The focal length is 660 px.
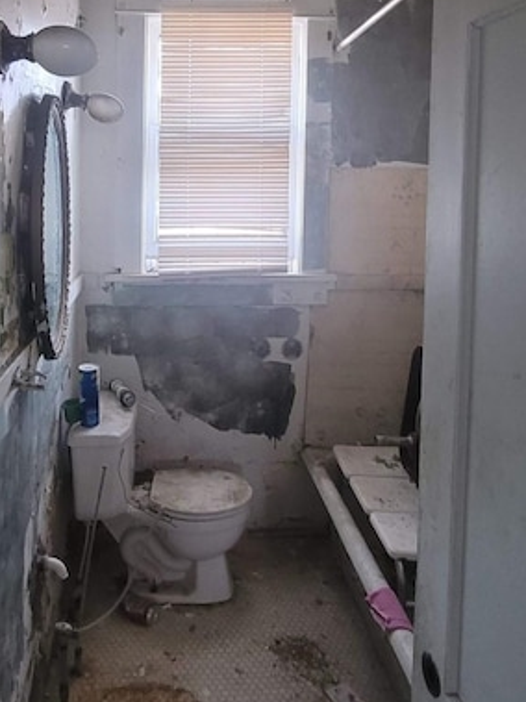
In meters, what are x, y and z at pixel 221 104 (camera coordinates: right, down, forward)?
(-0.16, -0.95, 2.38)

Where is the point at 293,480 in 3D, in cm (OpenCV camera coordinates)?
(11, 47, 277)

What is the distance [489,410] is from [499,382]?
0.04 metres

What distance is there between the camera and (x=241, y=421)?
2666mm

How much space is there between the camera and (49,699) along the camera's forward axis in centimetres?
196

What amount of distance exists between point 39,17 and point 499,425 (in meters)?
1.34

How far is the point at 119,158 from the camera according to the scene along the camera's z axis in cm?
236

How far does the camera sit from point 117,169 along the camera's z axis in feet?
7.77

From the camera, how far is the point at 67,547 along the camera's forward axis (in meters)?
2.31

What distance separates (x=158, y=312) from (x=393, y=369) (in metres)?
0.95

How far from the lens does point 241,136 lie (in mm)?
2423

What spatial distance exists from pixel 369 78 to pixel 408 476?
1.44m

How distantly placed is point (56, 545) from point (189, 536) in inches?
16.2

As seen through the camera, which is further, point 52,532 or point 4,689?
point 52,532

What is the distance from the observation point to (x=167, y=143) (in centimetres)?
240

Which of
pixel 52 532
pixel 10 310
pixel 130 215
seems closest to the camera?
pixel 10 310

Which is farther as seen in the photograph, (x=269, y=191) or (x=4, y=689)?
(x=269, y=191)

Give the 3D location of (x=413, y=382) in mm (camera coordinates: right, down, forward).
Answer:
(507, 76, 2367)

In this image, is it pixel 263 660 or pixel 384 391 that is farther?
pixel 384 391

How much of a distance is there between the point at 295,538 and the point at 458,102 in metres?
2.16

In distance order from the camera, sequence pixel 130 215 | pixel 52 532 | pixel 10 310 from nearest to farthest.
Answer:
pixel 10 310 < pixel 52 532 < pixel 130 215

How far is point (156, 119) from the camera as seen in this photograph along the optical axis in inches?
93.2

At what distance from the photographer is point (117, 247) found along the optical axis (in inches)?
95.6
